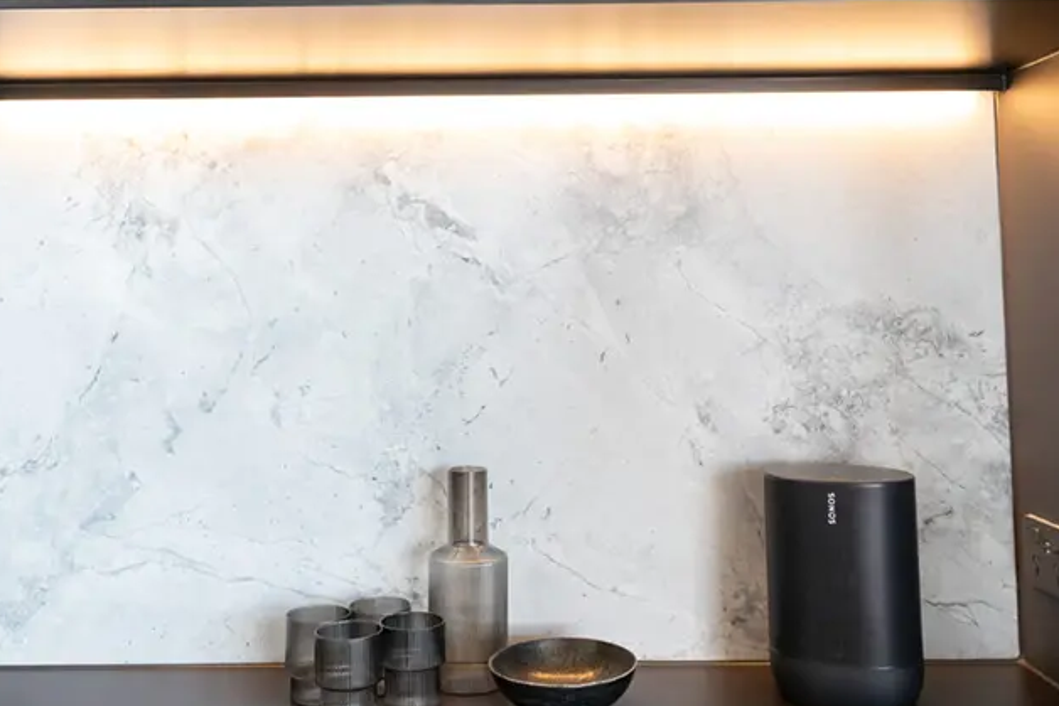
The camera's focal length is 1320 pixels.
From the viewpoint of this photo, the dark ceramic bowl located at (564, 678) is 1172 millimeters away.
Looking through the camera, the dark metal shelf located at (489, 37) is about 1161 millimeters away.
